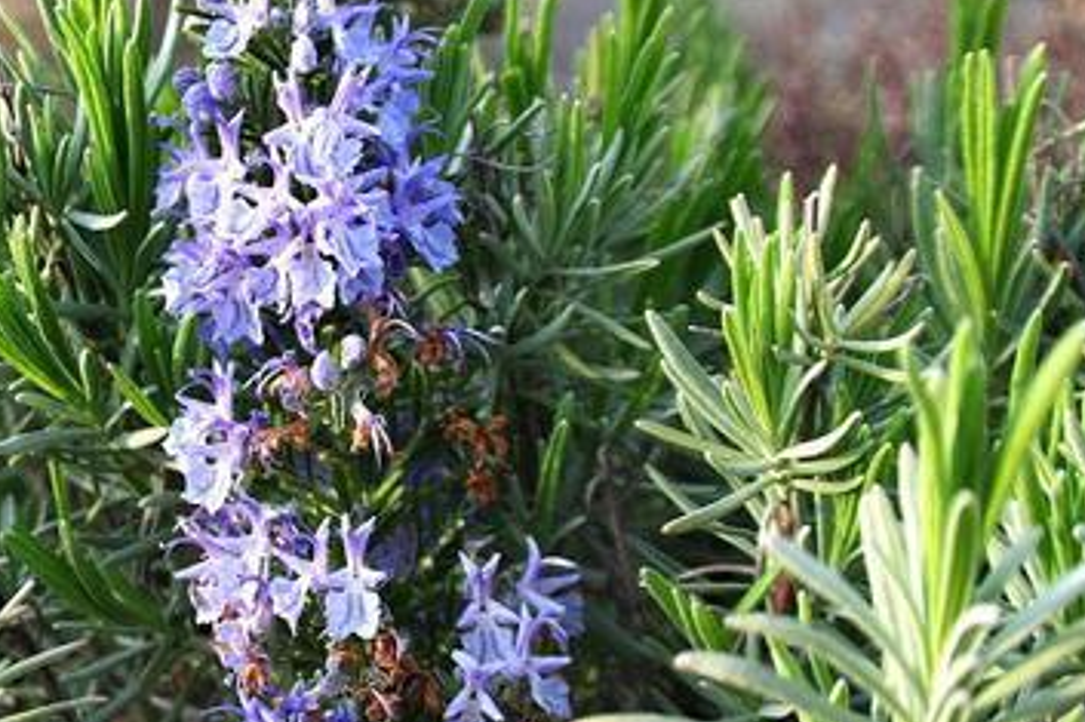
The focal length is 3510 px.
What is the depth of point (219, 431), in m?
0.523
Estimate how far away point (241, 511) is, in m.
0.527
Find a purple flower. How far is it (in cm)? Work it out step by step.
Position in the image: (210, 443)
Opposite edges: (207, 511), (213, 367)
Apparent size = √((213 - 207)² + (511 - 367)²) = 144 px
Real size ≈ 2.2 cm
Distance = focal length · real size / apparent size = 3510 · 2.2 / 144 = 53.6 cm
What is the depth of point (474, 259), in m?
0.544
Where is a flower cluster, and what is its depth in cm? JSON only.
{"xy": [333, 394], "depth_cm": 52.3}
